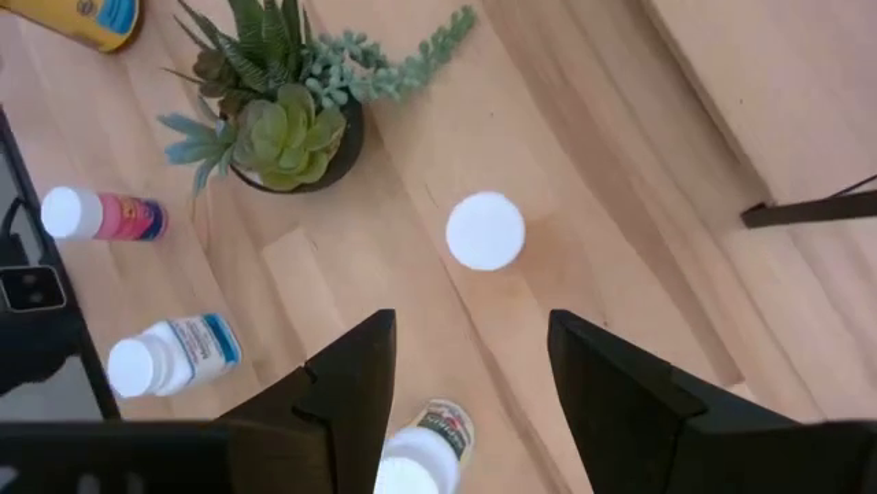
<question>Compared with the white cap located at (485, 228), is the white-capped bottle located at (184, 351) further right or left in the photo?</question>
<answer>left</answer>
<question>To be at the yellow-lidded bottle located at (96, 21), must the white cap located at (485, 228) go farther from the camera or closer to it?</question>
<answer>farther</answer>
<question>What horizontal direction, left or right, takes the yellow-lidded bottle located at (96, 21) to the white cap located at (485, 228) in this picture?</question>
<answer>right</answer>
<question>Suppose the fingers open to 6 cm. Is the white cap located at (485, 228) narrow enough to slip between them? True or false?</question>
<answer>true</answer>
